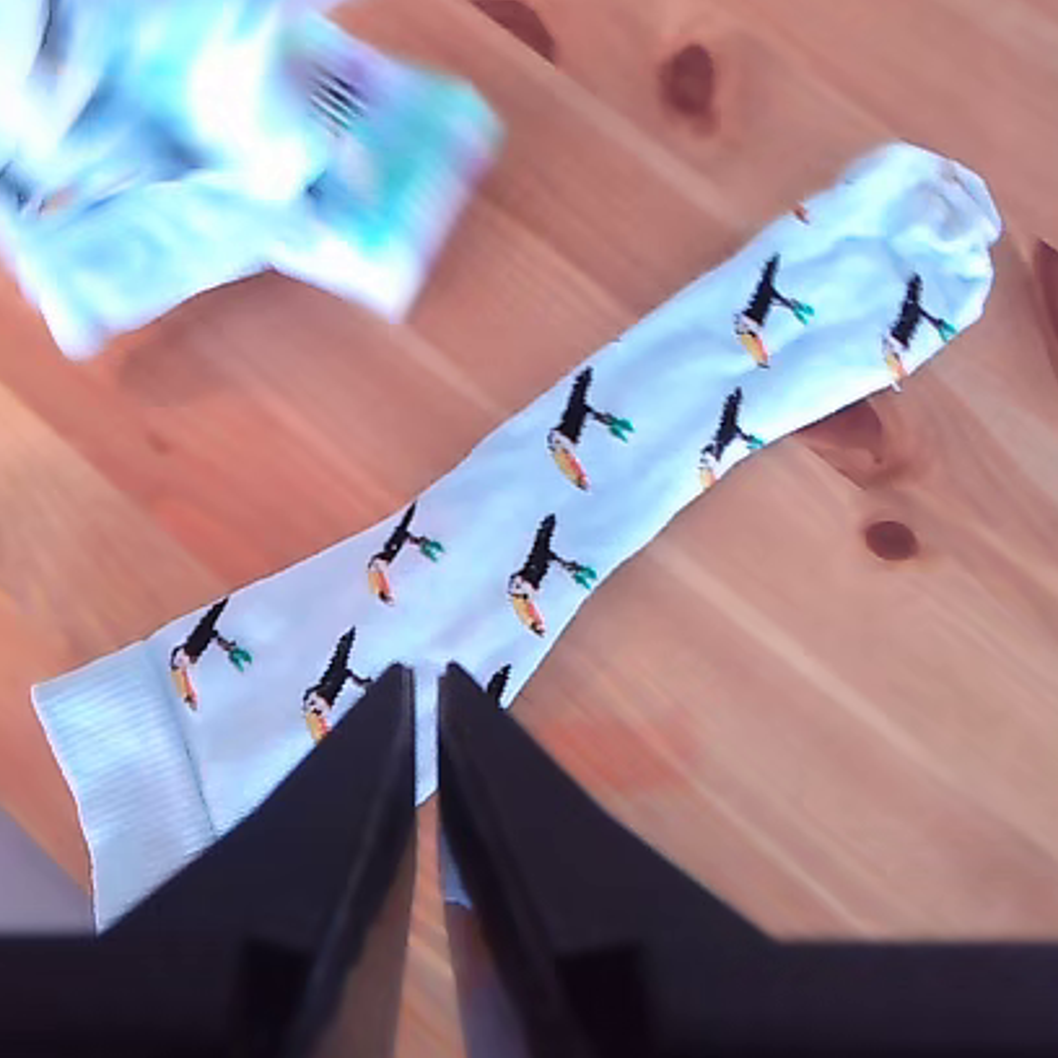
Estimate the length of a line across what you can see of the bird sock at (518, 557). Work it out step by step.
Real span ~ 29.2 cm
Endpoints: (85, 834), (990, 256)
Span in pixels = sqrt((990 - 85)**2 + (834 - 256)**2) = 1074 px
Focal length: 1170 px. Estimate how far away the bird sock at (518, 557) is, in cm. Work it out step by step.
Depth = focal length * real span / span in pixels = 1170 * 29.2 / 1074 = 31.8 cm
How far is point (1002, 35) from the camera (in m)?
0.36
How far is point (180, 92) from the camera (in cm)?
26.0
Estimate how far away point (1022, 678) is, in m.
0.32
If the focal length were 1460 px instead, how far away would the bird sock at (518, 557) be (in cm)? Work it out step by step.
Depth = focal length * real span / span in pixels = 1460 * 29.2 / 1074 = 39.7 cm
